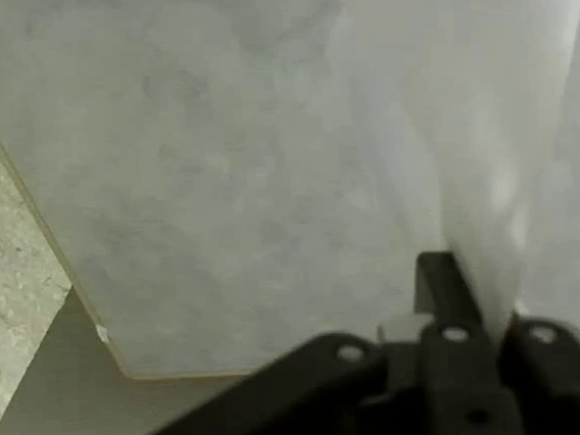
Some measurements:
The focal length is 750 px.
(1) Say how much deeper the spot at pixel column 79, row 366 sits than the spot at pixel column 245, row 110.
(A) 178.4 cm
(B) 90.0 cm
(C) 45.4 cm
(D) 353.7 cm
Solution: C
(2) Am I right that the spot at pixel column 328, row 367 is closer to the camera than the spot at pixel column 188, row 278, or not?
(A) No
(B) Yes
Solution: B
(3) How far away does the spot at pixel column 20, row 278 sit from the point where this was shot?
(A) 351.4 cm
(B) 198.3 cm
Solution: B
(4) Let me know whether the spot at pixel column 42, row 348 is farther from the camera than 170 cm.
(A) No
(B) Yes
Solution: A
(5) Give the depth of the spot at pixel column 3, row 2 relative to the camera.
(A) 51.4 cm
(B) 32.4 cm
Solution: A
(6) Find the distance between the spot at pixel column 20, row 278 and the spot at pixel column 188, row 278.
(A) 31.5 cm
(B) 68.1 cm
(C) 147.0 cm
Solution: C
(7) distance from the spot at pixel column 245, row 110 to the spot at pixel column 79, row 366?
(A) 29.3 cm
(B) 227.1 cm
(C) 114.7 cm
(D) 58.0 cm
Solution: D
